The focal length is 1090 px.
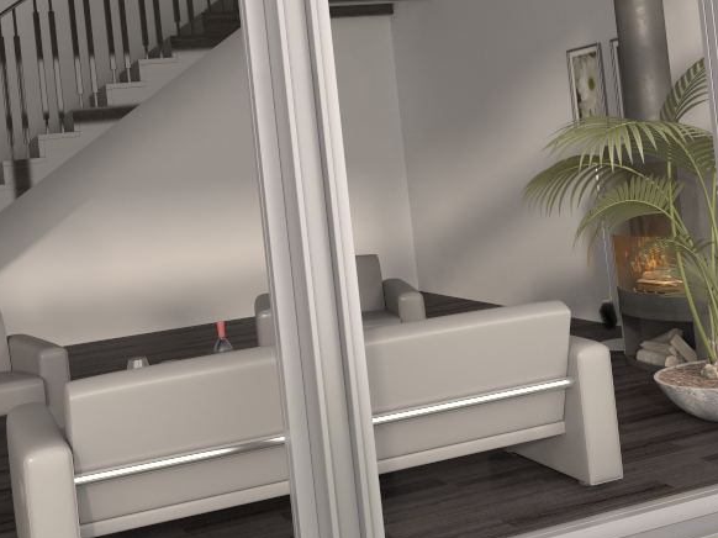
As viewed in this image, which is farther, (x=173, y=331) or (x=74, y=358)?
(x=173, y=331)

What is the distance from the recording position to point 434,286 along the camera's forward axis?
406 inches

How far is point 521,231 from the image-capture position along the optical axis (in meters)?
8.61

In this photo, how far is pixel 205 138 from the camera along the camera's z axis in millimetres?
9841

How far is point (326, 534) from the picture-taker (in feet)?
10.6

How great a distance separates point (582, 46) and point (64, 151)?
13.2 feet

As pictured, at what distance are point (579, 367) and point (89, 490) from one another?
1762 millimetres

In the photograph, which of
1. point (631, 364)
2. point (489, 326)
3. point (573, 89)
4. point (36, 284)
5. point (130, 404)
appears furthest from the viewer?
point (36, 284)

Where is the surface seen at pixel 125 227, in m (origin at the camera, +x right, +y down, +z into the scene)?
(-2.05, -0.37, 9.64)

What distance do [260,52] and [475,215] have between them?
6295 millimetres

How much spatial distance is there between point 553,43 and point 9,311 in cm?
503

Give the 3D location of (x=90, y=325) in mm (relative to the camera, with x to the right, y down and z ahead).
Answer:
(-2317, 476, 9579)

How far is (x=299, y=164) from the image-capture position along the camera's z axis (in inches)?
121

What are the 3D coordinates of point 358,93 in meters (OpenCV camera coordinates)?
(-0.01, -1.68, 10.34)

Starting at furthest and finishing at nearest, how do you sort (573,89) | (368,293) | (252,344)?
1. (252,344)
2. (573,89)
3. (368,293)

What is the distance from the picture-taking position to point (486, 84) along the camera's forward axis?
8.78 metres

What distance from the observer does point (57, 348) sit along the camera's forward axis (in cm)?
556

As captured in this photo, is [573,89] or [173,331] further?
[173,331]

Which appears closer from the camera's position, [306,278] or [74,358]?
[306,278]

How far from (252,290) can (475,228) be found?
2.17 metres

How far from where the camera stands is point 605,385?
4.09 metres

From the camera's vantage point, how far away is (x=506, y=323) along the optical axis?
3.94 metres

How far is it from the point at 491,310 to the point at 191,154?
247 inches
